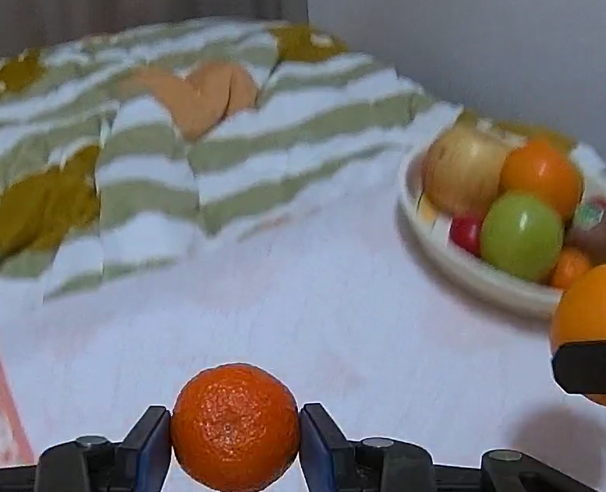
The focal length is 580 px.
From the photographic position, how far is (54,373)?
0.286 m

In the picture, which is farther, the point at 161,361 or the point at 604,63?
the point at 604,63

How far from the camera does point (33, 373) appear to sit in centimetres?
28.4

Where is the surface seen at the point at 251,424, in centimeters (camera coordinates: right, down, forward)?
(-1.2, 4.3, 13.5)

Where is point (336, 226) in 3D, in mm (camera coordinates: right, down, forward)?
(24, -14, 411)

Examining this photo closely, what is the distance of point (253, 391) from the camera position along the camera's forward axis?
141 mm

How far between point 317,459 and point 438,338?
221 mm

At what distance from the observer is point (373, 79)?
1.018 m

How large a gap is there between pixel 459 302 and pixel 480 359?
0.153ft

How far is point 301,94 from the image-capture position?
0.972m

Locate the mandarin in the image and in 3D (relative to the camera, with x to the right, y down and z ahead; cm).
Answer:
(235, 430), at (-1.6, 4.4, 13.4)

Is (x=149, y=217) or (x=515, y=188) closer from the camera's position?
(x=515, y=188)

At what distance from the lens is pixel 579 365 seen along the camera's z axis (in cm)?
17.9

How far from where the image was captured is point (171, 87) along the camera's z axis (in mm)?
885

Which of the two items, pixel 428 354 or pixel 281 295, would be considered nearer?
pixel 428 354

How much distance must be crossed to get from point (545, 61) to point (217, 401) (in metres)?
1.019

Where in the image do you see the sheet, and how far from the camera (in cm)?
(313, 306), 34.3 cm

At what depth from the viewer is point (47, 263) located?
615 mm

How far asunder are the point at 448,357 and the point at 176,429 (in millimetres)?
217
